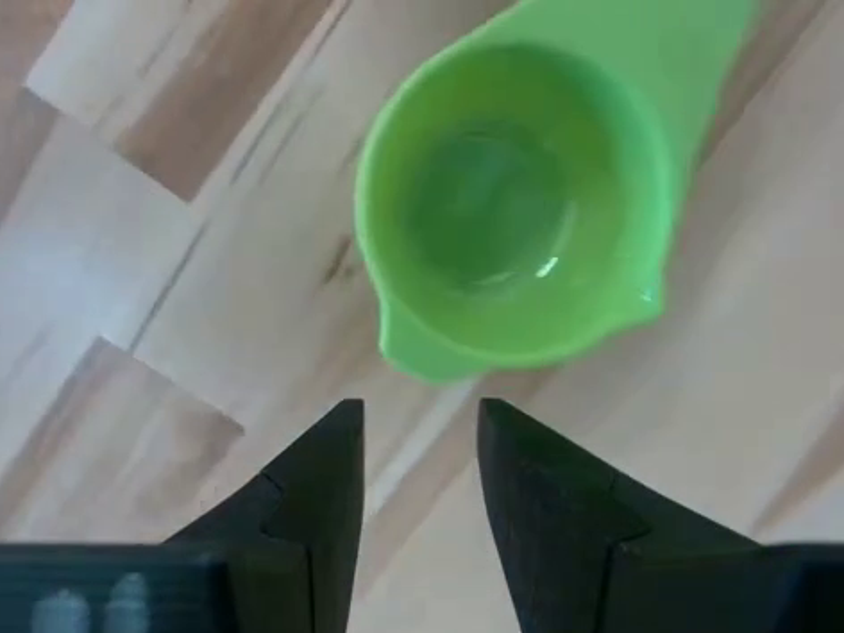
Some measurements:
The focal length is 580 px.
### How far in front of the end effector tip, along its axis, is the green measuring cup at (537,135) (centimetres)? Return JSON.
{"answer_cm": 4.5}

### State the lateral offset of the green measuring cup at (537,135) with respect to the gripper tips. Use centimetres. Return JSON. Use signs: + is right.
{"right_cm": 2.7}

